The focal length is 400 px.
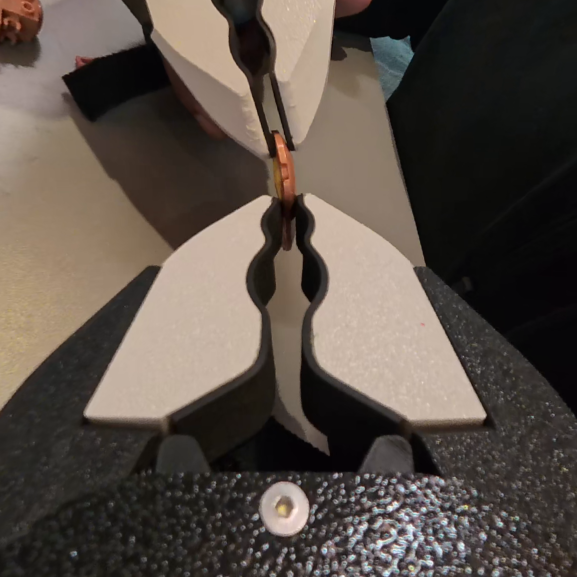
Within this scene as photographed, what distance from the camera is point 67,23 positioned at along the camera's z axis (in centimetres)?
18.6

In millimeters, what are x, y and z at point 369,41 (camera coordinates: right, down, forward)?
(83, -255, 380)

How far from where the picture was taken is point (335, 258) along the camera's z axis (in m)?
0.097

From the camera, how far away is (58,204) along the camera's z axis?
15.1cm

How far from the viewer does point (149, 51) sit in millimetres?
177

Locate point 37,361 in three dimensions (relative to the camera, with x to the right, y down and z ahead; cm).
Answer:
(-7.9, 2.1, 13.1)

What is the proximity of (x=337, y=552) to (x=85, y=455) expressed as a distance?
3.7cm

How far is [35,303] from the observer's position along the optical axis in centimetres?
13.6

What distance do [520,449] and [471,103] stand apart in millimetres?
251

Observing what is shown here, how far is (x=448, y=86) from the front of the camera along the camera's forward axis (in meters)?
0.267

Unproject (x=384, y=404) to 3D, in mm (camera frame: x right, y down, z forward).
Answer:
(15, 18, 68)

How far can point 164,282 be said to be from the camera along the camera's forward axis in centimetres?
9.0

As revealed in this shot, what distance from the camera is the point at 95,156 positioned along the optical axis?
0.167 meters

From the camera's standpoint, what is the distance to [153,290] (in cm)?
8.8
